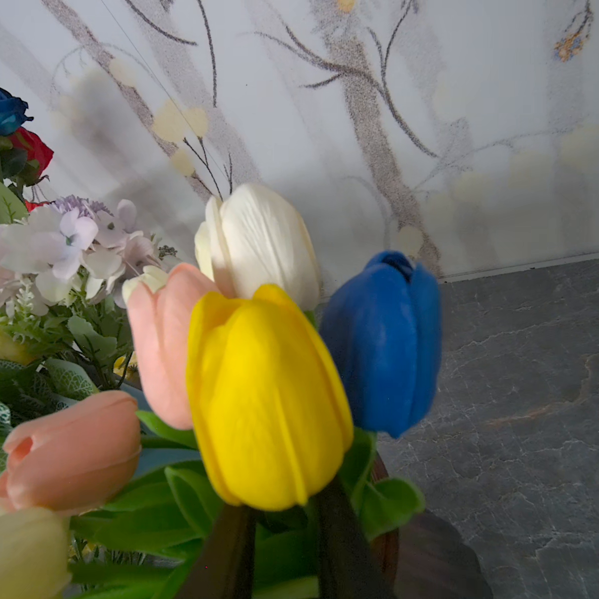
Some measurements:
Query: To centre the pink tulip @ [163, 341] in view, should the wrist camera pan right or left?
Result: left
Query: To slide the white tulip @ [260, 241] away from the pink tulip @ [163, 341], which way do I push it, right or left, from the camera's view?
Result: right
